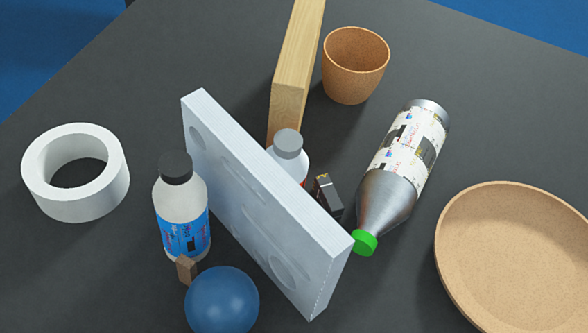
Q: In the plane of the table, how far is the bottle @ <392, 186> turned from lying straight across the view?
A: 62°
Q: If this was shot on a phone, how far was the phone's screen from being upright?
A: 54°
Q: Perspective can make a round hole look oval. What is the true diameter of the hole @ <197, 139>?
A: 1.1 inches
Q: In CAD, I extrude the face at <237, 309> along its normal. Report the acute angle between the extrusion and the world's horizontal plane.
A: 53°
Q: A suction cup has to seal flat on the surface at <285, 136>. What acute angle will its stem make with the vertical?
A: 0°
